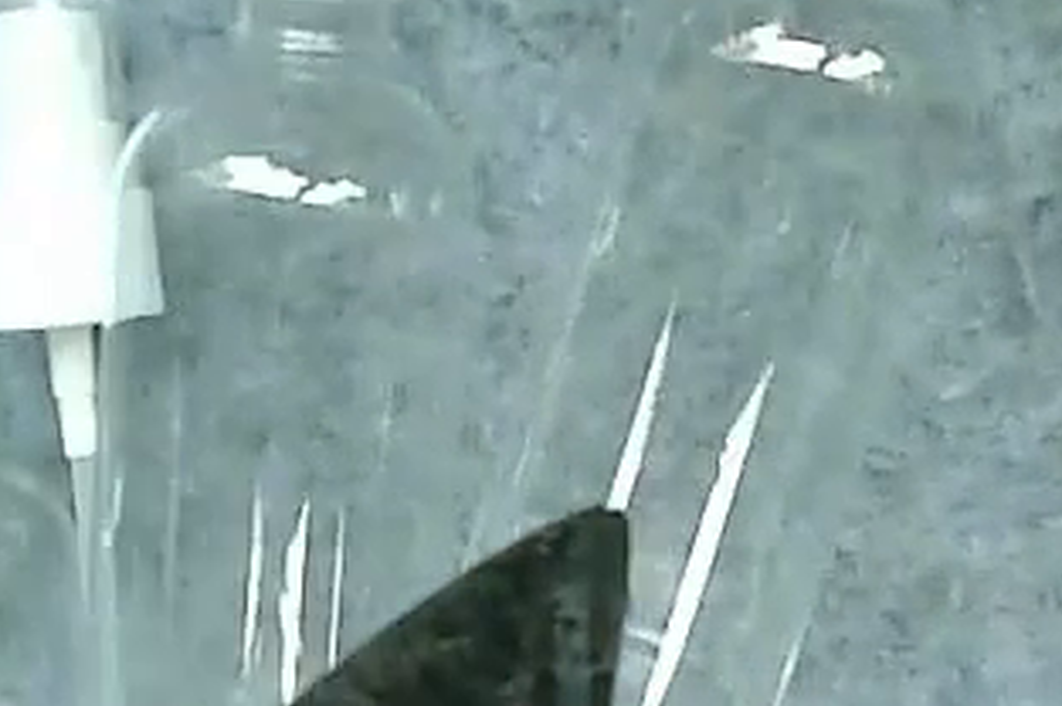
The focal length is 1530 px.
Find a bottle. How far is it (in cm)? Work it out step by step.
Pixel: (710, 378)
Opposite edges: (591, 236), (876, 324)
Span in pixels = sqrt((876 - 591)^2 + (324 - 236)^2) = 298 px
Actual span: about 3.9 cm
Depth = focal length * actual span / span in pixels = 1530 * 3.9 / 298 = 20.0 cm
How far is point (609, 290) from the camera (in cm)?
20.2
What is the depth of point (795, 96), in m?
0.20
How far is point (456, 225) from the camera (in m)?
0.20
